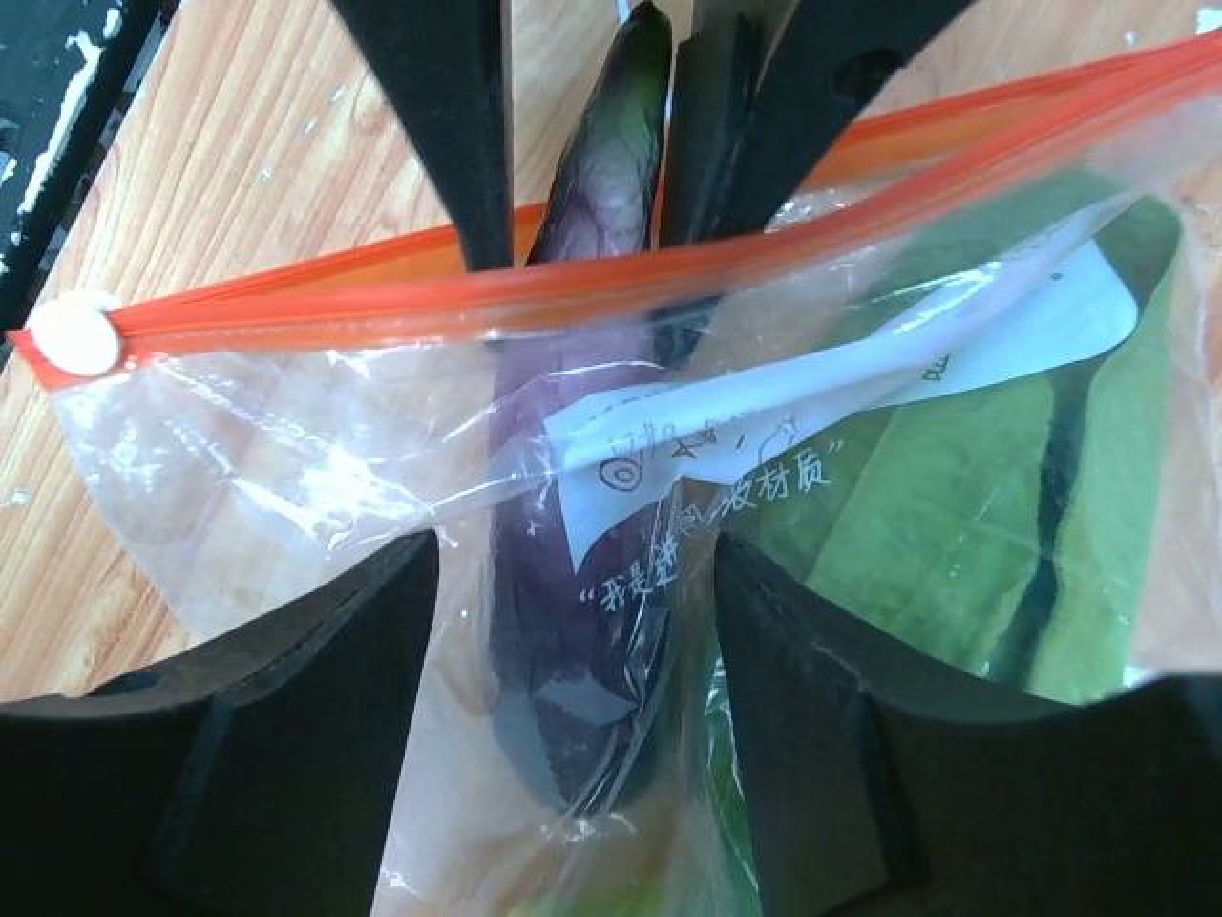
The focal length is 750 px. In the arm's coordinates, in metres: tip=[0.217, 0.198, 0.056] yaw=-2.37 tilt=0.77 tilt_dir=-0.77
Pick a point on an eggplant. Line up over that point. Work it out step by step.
Eggplant: at (575, 635)
Going straight down, the gripper lands at: (573, 551)
Gap right in the picture ≈ 0.001 m
Gap up in the picture ≈ -0.013 m
Picture right, in the arm's axes = (cos(yaw), sin(yaw)) = (cos(-2.37), sin(-2.37)) = (-0.717, -0.697)
Picture up, in the arm's axes = (-sin(yaw), cos(yaw)) = (0.697, -0.717)
Move = gap right * picture right + gap up * picture up = 0.001 * (-0.717, -0.697) + (-0.013) * (0.697, -0.717) = (-0.010, 0.009) m
Goal = tip + move = (0.217, 0.198) + (-0.010, 0.009) = (0.207, 0.207) m
Distance to move = sqrt((-0.010)^2 + 0.009^2) = 0.013 m
Already lined up (within 0.02 m)? 0.013 < 0.02, so yes
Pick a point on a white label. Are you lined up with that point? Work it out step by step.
White label: at (1012, 323)
Going straight down, the gripper lands at: (573, 551)
Gap right in the picture ≈ 0.088 m
Gap up in the picture ≈ 0.046 m
Picture right, in the arm's axes = (cos(yaw), sin(yaw)) = (cos(-2.37), sin(-2.37)) = (-0.717, -0.697)
Picture up, in the arm's axes = (-sin(yaw), cos(yaw)) = (0.697, -0.717)
Move = gap right * picture right + gap up * picture up = 0.088 * (-0.717, -0.697) + 0.046 * (0.697, -0.717) = (-0.031, -0.094) m
Goal = tip + move = (0.217, 0.198) + (-0.031, -0.094) = (0.186, 0.104) m
Distance to move = sqrt((-0.031)^2 + (-0.094)^2) = 0.099 m
Lined up (within 0.02 m)? 0.099 >= 0.02, so no
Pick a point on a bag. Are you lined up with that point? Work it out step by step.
Bag: at (940, 400)
Going straight down, the gripper lands at: (573, 551)
Gap right in the picture ≈ 0.073 m
Gap up in the picture ≈ 0.031 m
Picture right, in the arm's axes = (cos(yaw), sin(yaw)) = (cos(-2.37), sin(-2.37)) = (-0.717, -0.697)
Picture up, in the arm's axes = (-sin(yaw), cos(yaw)) = (0.697, -0.717)
Move = gap right * picture right + gap up * picture up = 0.073 * (-0.717, -0.697) + 0.031 * (0.697, -0.717) = (-0.031, -0.073) m
Goal = tip + move = (0.217, 0.198) + (-0.031, -0.073) = (0.186, 0.125) m
Distance to move = sqrt((-0.031)^2 + (-0.073)^2) = 0.079 m
Lined up (within 0.02 m)? 0.079 >= 0.02, so no
